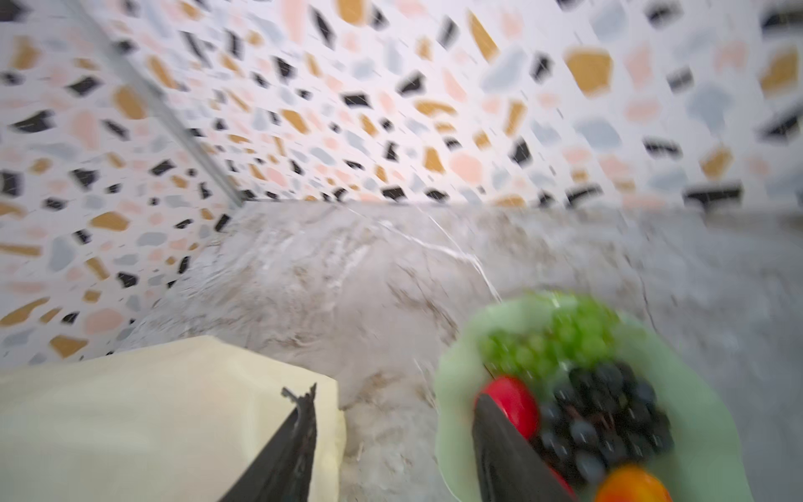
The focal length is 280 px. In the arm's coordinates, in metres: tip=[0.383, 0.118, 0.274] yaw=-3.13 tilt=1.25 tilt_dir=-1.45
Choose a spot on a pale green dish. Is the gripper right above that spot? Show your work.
Pale green dish: pixel (701, 471)
Spot straight below the gripper: (471, 489)
Gap right in the image ≈ 0.169 m
Gap up in the image ≈ 0.007 m
Image right, in the arm's axes = (cos(yaw), sin(yaw)) = (cos(-3.13), sin(-3.13)) = (-1.000, -0.012)
Image up, in the arm's axes = (-sin(yaw), cos(yaw)) = (0.012, -1.000)
Move = gap right × image right + gap up × image up = 0.169 × (-1.000, -0.012) + 0.007 × (0.012, -1.000) = (-0.169, -0.009) m
New position = tip + move = (0.383, 0.118) + (-0.169, -0.009) = (0.214, 0.109) m
Distance to move = √((-0.169)² + (-0.009)²) = 0.169 m
Lined up (within 0.02 m)? 0.169 ≥ 0.02, so no
